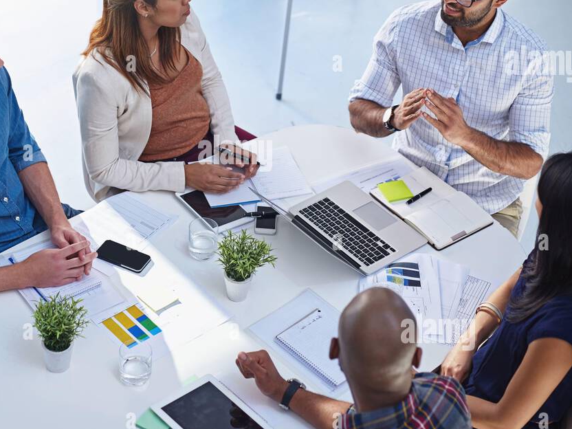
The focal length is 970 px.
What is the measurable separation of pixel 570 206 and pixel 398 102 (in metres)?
2.54

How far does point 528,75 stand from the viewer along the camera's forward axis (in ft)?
10.1

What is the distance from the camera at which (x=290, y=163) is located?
120 inches

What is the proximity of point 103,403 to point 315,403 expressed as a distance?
1.63ft

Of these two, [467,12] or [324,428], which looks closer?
[324,428]

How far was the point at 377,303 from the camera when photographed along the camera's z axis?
1.96 m

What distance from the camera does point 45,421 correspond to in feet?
7.24

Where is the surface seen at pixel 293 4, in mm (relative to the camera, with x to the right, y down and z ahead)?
(43, -1146, 5255)

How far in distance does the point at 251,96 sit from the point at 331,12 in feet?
2.87

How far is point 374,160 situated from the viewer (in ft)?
10.1

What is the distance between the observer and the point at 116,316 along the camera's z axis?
8.15 ft

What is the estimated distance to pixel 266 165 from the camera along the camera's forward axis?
9.92 ft

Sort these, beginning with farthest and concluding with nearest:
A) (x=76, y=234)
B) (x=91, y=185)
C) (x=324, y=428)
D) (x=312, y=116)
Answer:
(x=312, y=116) → (x=91, y=185) → (x=76, y=234) → (x=324, y=428)

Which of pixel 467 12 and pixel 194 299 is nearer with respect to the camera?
pixel 194 299

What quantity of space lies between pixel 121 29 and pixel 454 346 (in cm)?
141

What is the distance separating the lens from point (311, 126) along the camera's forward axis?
3.21 m

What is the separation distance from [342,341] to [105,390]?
653 mm

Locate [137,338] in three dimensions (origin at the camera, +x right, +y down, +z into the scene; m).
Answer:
(-0.37, 0.31, 2.43)

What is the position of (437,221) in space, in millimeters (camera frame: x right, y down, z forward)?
(443, 21, 2865)

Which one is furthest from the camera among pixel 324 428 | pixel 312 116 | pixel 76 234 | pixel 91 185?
pixel 312 116

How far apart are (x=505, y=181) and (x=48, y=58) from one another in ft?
8.21

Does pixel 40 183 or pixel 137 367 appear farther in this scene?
pixel 40 183

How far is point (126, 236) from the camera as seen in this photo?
273cm
